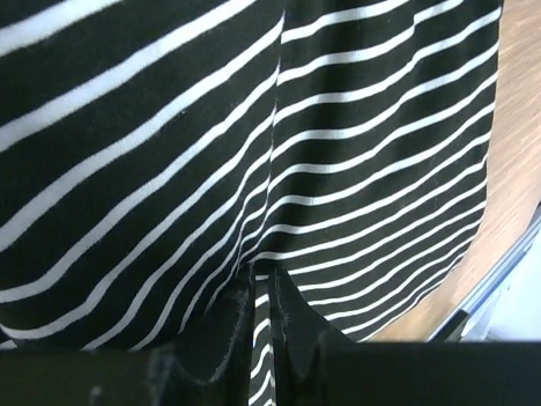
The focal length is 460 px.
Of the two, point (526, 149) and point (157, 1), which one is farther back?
point (526, 149)
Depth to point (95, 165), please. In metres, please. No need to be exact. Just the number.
0.08
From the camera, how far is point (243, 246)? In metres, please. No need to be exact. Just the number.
0.13
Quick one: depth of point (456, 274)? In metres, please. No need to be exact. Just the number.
0.39
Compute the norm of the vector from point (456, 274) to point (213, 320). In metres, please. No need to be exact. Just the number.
0.35
